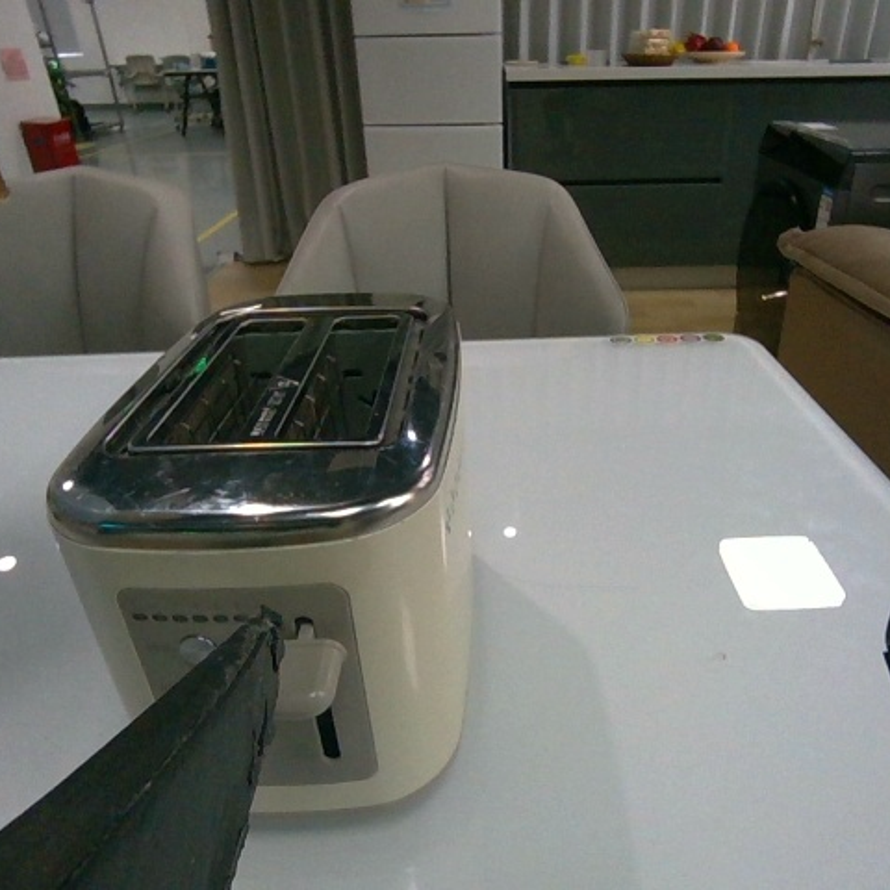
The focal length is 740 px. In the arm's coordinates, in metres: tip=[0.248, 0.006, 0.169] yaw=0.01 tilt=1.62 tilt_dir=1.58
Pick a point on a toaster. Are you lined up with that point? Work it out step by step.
Toaster: at (275, 471)
Spot straight below the gripper: below the picture
Gap right in the picture: about -0.089 m
Gap up in the picture: about 0.157 m
Picture right, in the arm's axes = (cos(yaw), sin(yaw)) = (cos(0.01), sin(0.01)) = (1.000, 0.010)
Picture up, in the arm's axes = (-sin(yaw), cos(yaw)) = (-0.010, 1.000)
Move = gap right * picture right + gap up * picture up = -0.089 * (1.000, 0.010) + 0.157 * (-0.010, 1.000) = (-0.091, 0.156) m
New position = tip + move = (0.248, 0.006) + (-0.091, 0.156) = (0.157, 0.162) m
Length of the move = sqrt((-0.091)^2 + 0.156^2) = 0.181 m
Lined up (within 0.02 m)? 0.181 >= 0.02, so no
